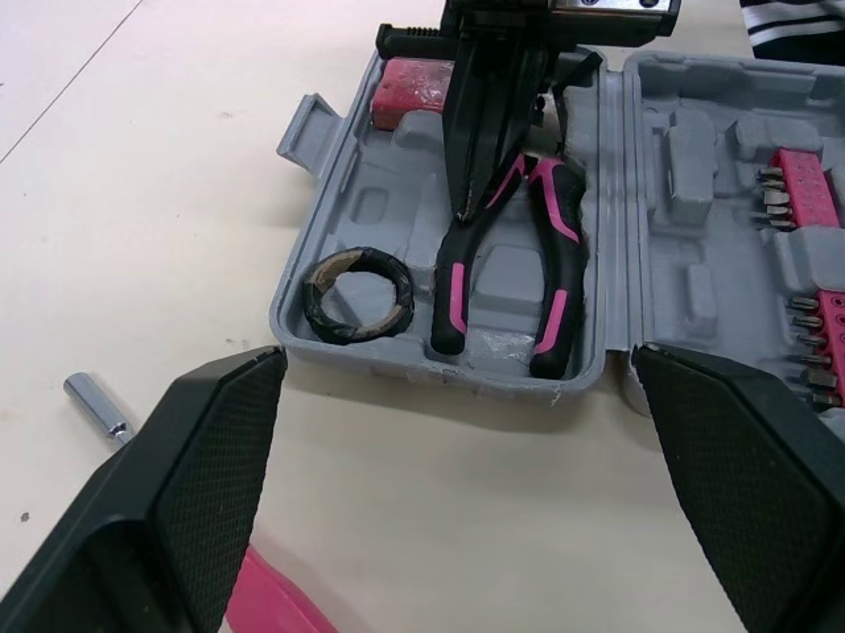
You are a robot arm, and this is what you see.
(1) Check whether the width of the small black tape roll is under 30 mm.
[A] Yes
[B] No
Solution: [B]
(2) what is distance of the small black tape roll to the camera
[A] 211 mm
[B] 313 mm
[C] 462 mm
Solution: [A]
